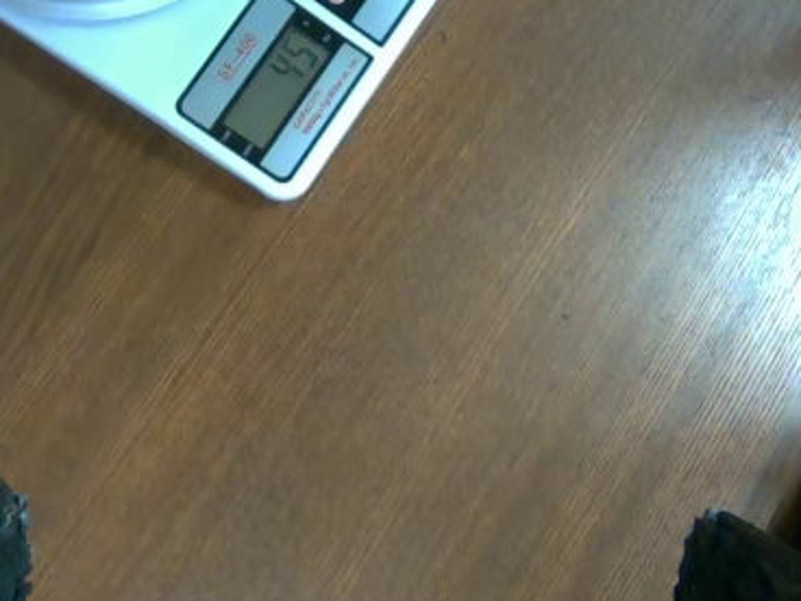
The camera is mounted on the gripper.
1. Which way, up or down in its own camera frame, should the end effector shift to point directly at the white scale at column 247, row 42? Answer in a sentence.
In the wrist camera frame, the gripper points at the white scale at column 247, row 42 by going up.
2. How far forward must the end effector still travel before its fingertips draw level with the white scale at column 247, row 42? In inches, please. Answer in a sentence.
Depth-wise, along the approach, the white scale at column 247, row 42 lies in front of the fingers by 9.5 in.
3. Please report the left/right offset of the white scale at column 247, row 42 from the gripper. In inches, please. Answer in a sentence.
With respect to the gripper tips, the lateral displacement of the white scale at column 247, row 42 is 2.0 in to the left.
